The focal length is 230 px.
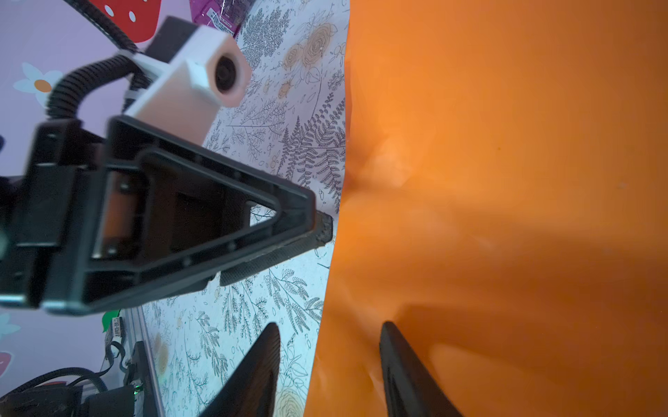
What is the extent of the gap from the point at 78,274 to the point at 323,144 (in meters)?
0.17

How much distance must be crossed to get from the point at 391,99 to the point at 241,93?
0.10m

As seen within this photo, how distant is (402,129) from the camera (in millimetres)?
97

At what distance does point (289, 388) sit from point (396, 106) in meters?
0.20

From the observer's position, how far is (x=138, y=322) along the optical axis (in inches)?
17.99

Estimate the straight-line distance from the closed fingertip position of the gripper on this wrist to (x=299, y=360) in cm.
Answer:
10.6

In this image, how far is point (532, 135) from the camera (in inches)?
2.90

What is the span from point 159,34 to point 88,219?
102 millimetres

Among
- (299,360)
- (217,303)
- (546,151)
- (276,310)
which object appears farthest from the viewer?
(217,303)

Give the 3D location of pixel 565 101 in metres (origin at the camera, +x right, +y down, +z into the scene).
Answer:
(0.071, -0.029, 0.070)

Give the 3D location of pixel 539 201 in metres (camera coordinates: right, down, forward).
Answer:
(0.064, 0.000, 0.071)

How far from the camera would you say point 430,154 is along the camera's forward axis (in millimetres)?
92

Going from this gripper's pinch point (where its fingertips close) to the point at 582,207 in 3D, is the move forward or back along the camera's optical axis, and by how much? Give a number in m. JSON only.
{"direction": "back", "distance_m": 0.028}

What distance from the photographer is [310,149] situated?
0.22m

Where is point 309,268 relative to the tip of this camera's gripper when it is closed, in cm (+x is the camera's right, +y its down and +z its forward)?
(-1.6, -0.1, 9.5)

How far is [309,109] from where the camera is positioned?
231 mm

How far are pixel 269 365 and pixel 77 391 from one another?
0.44 m

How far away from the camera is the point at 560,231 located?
6.9 centimetres

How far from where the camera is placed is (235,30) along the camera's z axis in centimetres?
40.0

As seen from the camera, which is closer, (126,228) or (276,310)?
(126,228)

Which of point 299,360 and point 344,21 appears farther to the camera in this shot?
point 344,21

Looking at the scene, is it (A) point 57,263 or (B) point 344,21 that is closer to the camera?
(A) point 57,263

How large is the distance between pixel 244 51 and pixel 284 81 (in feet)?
0.53

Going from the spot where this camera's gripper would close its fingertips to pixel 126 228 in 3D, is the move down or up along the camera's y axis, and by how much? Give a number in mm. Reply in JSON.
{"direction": "up", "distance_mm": 42}

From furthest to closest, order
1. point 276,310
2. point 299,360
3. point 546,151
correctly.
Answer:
point 276,310 > point 299,360 > point 546,151

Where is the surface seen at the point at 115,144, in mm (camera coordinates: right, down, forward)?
(-77, -20, 84)

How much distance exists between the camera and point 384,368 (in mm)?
86
